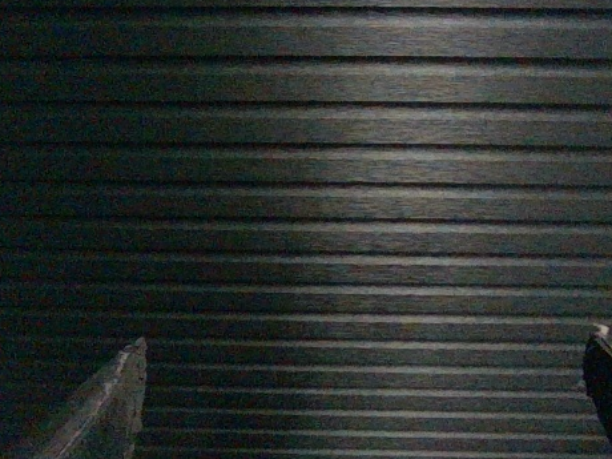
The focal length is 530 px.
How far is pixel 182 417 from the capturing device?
15.12 inches

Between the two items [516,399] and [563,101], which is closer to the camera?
[563,101]

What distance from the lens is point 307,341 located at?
35.1 cm

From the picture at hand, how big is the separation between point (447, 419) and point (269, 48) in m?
0.284

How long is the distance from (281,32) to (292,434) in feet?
0.929

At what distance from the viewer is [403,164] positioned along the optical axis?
0.929 feet

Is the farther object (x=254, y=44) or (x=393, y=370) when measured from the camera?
(x=393, y=370)

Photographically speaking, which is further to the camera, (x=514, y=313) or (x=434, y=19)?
(x=514, y=313)

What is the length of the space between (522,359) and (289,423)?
16.9 cm

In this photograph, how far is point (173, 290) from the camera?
331 mm

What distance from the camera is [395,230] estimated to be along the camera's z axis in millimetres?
303

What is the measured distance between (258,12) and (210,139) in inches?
2.66

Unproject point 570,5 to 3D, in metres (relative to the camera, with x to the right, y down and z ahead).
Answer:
(0.121, -0.103, 0.245)

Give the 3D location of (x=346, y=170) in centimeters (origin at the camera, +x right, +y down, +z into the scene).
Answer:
(2.2, -3.1, 28.7)

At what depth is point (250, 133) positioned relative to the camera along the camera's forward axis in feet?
0.913

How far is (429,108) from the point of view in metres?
0.271

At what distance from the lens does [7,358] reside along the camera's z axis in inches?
14.03

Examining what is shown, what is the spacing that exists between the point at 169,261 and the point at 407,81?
16.8cm

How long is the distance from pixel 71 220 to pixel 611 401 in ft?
0.929

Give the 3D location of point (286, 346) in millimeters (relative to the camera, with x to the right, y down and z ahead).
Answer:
(-13, 78, 354)

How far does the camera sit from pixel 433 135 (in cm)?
27.5
